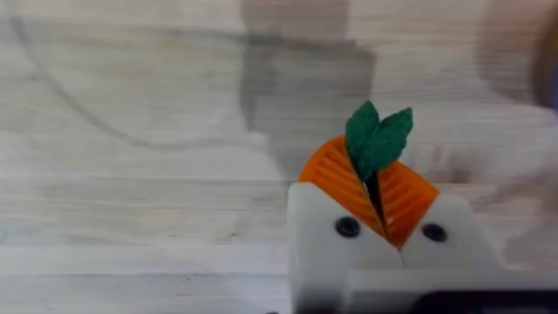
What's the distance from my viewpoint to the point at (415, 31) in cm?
26.9 centimeters

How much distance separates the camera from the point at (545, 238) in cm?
37.6 centimeters

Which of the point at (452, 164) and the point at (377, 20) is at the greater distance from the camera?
The point at (452, 164)

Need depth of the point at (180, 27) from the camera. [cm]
25.6 centimeters

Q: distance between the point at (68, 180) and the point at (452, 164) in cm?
38.5 centimeters

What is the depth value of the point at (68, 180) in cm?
30.9 centimeters

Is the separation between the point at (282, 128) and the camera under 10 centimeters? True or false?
False

